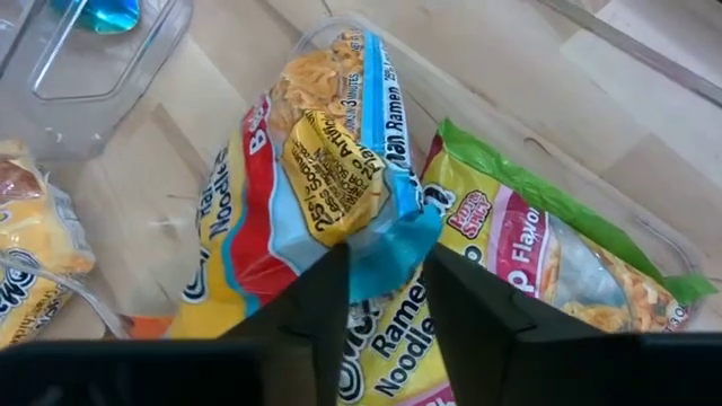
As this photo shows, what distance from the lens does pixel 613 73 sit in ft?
0.529

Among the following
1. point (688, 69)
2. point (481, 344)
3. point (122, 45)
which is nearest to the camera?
point (481, 344)

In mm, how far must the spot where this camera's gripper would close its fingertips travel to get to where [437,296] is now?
15

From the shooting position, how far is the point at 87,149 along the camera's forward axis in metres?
0.254

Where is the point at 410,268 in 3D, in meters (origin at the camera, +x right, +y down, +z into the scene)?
(0.015, 0.019, 0.106)

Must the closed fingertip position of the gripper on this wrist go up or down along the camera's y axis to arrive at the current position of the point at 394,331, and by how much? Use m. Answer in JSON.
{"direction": "down", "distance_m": 0.026}

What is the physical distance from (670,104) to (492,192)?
0.093m

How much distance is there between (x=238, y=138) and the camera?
0.447ft

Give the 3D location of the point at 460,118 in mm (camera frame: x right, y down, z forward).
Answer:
(50, -41, 180)

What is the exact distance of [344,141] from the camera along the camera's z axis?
0.108 m

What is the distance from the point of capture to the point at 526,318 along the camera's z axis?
0.212ft

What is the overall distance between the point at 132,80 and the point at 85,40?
0.190 feet

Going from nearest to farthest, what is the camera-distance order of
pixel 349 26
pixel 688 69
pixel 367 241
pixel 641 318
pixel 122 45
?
pixel 367 241 → pixel 641 318 → pixel 688 69 → pixel 349 26 → pixel 122 45

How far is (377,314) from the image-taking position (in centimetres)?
12.3

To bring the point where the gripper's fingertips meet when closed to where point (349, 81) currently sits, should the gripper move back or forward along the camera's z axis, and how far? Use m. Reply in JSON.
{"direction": "forward", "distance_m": 0.024}

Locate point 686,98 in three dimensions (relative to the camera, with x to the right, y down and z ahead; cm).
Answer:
(13.8, -4.4, 15.3)

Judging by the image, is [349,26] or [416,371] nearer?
[416,371]

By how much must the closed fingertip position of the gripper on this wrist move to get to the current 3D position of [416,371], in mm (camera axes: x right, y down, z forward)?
(10, 42, 21)

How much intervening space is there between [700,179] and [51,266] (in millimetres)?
324

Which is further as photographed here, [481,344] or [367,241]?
[367,241]

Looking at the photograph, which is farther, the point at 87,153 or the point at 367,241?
the point at 87,153

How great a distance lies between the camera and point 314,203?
106 millimetres

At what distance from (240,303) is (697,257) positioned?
17.9cm

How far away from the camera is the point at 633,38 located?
159 mm

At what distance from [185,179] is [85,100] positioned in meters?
0.108

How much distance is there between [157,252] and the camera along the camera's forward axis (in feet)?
0.759

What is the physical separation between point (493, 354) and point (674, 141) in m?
0.146
